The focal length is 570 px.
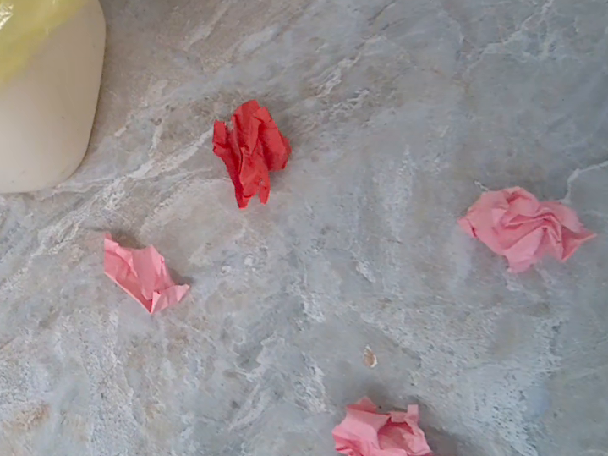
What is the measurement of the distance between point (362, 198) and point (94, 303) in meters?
0.20

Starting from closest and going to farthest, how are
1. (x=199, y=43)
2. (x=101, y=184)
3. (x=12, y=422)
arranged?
(x=12, y=422)
(x=101, y=184)
(x=199, y=43)

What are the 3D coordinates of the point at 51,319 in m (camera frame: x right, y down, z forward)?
(-0.184, 0.065, 0.388)

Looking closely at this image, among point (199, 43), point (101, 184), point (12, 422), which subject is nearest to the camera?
point (12, 422)

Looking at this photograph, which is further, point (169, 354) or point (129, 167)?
point (129, 167)

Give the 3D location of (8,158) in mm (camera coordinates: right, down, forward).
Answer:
(-199, -43, 347)

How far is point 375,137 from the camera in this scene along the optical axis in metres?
0.43

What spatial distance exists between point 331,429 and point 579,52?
0.29 meters

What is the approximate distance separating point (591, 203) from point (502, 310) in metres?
0.08

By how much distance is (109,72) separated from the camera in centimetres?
45.5

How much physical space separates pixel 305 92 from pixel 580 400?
0.24 metres

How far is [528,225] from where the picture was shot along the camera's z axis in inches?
14.79

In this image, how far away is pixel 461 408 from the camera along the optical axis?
0.37 metres

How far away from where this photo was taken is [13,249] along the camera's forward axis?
15.96 inches

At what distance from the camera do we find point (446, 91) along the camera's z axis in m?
0.44

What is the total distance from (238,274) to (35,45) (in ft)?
0.66

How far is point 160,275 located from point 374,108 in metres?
0.19

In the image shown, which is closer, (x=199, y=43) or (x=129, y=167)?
(x=129, y=167)

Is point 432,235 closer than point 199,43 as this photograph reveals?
Yes

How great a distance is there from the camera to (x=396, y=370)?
1.247 ft

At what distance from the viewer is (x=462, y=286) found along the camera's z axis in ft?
1.30

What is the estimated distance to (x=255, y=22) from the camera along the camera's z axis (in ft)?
1.53

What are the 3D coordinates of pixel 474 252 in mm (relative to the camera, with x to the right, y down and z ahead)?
(98, 14, 404)
